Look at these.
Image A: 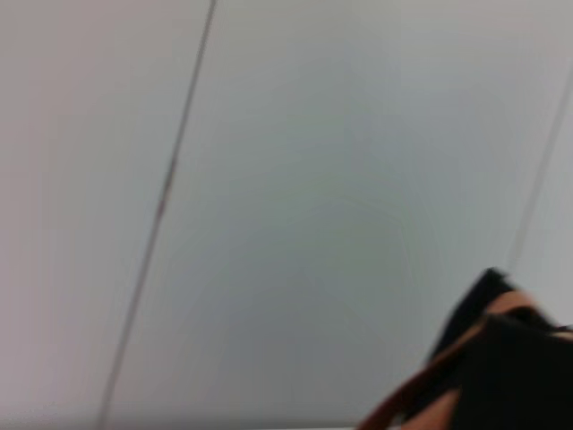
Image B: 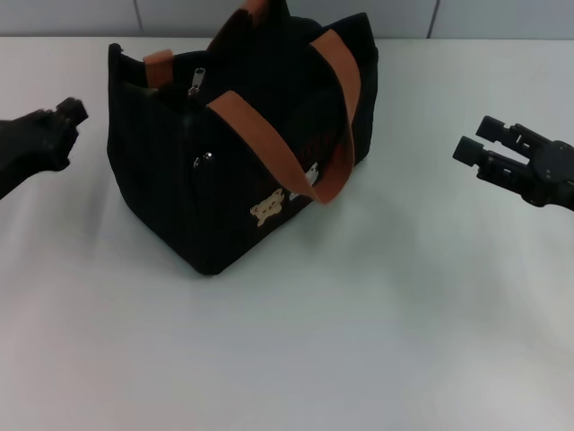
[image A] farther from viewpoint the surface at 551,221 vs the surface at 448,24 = surface at 551,221
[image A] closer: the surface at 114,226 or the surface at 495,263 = surface at 114,226
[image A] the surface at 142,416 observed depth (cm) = 47.8
